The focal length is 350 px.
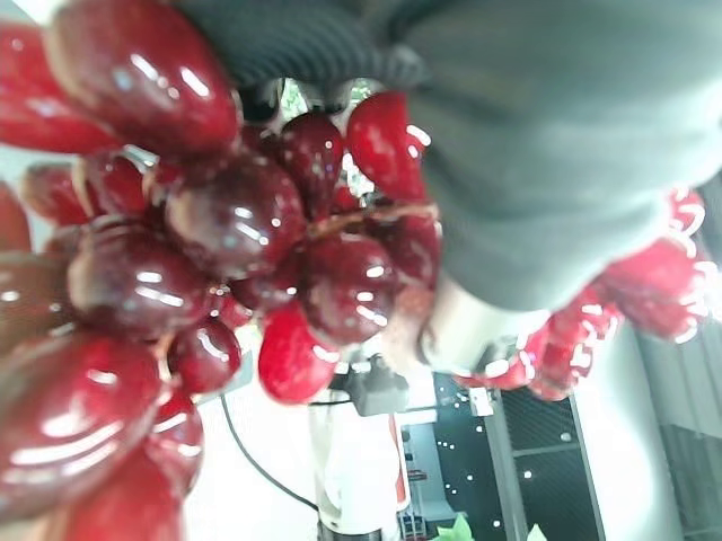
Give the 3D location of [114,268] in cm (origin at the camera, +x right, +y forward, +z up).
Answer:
(-5.1, 7.1, 0.4)

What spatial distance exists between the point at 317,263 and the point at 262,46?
0.148ft

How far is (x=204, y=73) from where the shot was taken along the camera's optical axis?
0.209 ft

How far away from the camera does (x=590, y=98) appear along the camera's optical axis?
4.3 centimetres

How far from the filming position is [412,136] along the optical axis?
0.10 meters

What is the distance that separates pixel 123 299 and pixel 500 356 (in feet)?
0.27

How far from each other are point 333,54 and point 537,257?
51mm

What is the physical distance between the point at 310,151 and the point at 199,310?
0.162 ft

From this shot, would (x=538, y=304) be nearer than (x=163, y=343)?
Yes

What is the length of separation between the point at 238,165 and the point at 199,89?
15 millimetres

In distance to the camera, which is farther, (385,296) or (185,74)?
(385,296)

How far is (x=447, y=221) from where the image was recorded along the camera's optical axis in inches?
2.57

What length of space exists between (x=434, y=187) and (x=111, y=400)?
7.2cm

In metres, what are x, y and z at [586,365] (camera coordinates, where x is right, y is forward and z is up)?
(0.072, 0.117, -0.025)

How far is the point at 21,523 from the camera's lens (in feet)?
0.20

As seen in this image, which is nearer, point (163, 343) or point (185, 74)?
point (185, 74)

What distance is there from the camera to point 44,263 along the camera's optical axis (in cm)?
7.7

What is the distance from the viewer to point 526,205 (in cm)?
5.4

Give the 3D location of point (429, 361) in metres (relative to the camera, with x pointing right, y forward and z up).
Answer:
(0.015, 0.087, -0.018)

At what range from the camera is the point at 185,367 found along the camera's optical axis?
0.10 meters

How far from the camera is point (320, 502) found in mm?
302
